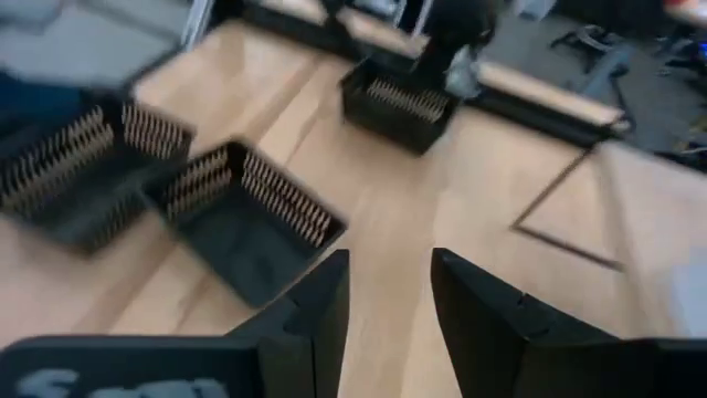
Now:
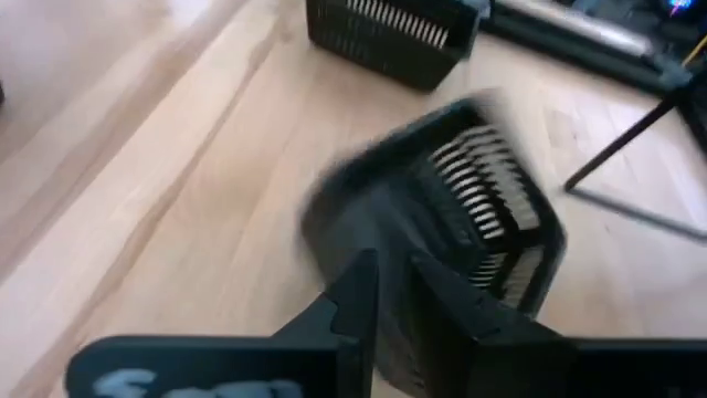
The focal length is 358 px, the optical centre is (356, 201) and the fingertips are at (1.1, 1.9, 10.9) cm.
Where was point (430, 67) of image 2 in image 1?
[422, 138]
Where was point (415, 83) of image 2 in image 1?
[413, 147]
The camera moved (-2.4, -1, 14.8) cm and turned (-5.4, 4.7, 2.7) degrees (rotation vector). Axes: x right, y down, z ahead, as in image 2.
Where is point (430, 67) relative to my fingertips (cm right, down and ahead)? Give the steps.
Match in image 1: (422, 138)
Lens distortion: small
With the camera's turn undone = (422, 138) rotated by (5.4, -4.7, -2.7) degrees = (389, 101)
Disparity in x = 389 - 430 = -41 px
Pixels from centre = 389 - 356 = 33 px
Depth = (focal length · move right - pixels from centre · move ahead) / disparity = (358 · (-2.4) - 33 · 14.8) / (-41) = (-859.2 - 488.4) / (-41) = -1347.6 / (-41) = 32.9 cm
Right of the camera = (x - centre x) · depth / focal length = (430 - 356) · 32.9 / 358 = 6.8 cm
Down from the camera = (y - centre y) · depth / focal length = (67 - 201) · 32.9 / 358 = -12.3 cm
From the fingertips = (right, down, depth) - fingertips = (6.8, -12.3, 32.9) - (1.1, 1.9, 10.9) = (5.7, -14.2, 22.0) cm
Between the fingers? no
